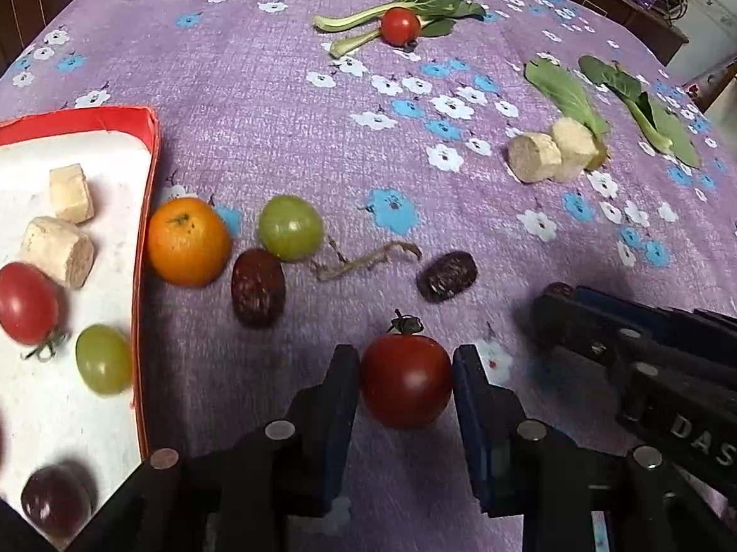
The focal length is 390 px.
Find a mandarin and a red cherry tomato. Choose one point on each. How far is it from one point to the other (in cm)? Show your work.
Mandarin: at (189, 241), depth ~ 12.8 cm
Red cherry tomato: at (405, 382), depth ~ 11.4 cm
Offset across the image ~ 9.0 cm
Depth offset = 12.8 - 11.4 = 1.4 cm
Straight-line distance = sqrt(offset across the image**2 + depth offset**2) = sqrt(9.0**2 + 1.4**2) = 9.1 cm
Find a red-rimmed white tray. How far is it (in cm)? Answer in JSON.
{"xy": [146, 197], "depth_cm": 12.8}
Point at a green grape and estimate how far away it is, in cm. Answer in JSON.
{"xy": [290, 228], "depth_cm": 15.0}
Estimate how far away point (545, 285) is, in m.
0.193
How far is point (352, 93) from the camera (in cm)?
23.3
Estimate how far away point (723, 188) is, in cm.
34.7
